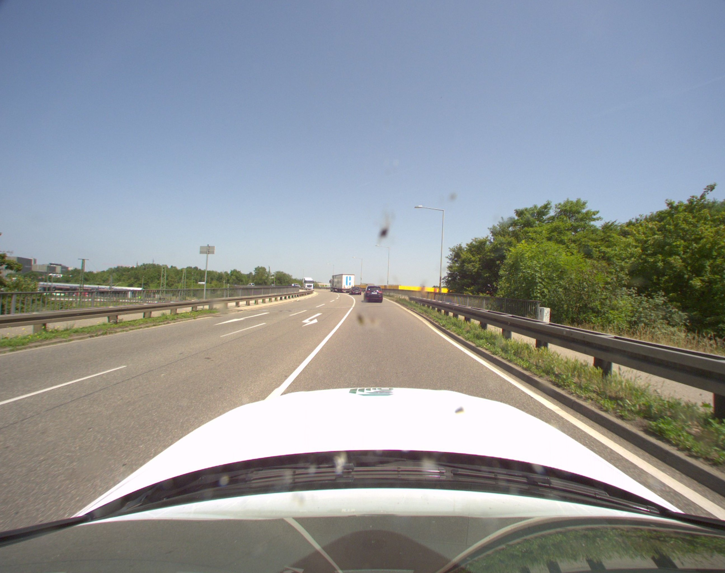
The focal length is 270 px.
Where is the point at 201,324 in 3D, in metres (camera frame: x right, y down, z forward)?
(-6.66, 1.56, 10.86)

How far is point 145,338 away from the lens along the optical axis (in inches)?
319

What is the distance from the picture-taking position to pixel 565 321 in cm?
890

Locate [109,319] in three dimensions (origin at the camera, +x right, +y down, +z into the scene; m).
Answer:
(-9.04, 1.19, 9.49)

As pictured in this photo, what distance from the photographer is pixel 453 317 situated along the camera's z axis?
406 inches

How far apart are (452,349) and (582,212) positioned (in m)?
22.2

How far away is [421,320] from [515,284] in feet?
13.3

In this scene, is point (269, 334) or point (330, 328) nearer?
point (269, 334)

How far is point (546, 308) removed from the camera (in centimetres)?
918

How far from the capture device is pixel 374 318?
1298 centimetres

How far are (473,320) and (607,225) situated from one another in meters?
21.3

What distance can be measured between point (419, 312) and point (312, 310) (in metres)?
6.91

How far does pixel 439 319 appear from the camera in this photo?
35.2ft

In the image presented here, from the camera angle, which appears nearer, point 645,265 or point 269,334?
point 269,334

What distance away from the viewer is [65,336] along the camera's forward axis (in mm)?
7527

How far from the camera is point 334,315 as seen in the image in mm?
14383

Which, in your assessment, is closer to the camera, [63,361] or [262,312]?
[63,361]

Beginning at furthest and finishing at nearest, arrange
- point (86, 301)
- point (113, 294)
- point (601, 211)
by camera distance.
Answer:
point (601, 211), point (113, 294), point (86, 301)

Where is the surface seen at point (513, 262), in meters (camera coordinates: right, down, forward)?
(6.27, -0.94, 11.66)

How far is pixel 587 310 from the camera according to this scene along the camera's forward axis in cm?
870

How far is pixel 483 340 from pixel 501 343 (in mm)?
412

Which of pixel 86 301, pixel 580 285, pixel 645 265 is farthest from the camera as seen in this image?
pixel 86 301

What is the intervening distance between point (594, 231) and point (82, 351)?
28370 millimetres
